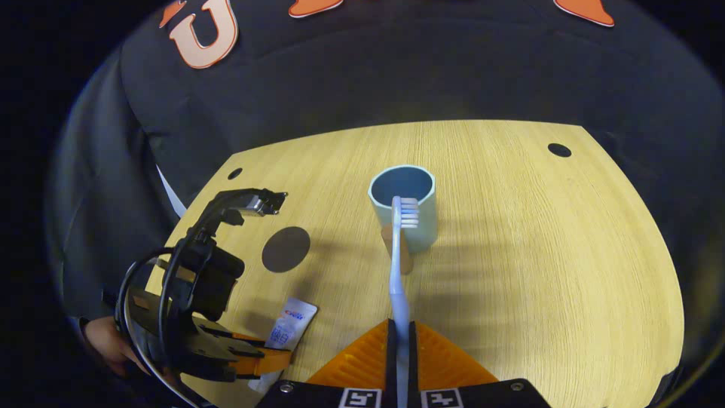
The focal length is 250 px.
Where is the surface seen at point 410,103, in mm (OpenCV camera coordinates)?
(107, -280, 535)

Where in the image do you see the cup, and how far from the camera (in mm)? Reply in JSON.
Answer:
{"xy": [425, 230], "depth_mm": 259}

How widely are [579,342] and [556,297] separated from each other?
6.9 centimetres

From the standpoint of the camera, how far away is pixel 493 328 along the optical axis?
18.4cm

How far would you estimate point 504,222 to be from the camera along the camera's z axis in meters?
0.272

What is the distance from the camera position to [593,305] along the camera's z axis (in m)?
0.148

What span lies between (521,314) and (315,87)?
2.152 ft

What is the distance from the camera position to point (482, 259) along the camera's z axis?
0.247 meters

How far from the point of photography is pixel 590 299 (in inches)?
6.09

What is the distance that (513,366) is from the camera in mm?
145

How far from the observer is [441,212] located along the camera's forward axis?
320mm

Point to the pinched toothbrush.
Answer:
(398, 276)

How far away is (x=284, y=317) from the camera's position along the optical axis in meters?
0.255

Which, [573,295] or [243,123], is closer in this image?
[573,295]

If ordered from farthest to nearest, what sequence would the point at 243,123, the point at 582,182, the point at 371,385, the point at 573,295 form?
1. the point at 243,123
2. the point at 582,182
3. the point at 573,295
4. the point at 371,385

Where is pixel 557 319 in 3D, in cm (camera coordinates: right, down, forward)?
(19.8, 13.4, 16.0)

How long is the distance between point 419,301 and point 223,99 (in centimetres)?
76.0

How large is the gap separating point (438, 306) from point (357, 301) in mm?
94

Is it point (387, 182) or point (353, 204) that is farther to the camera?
point (353, 204)
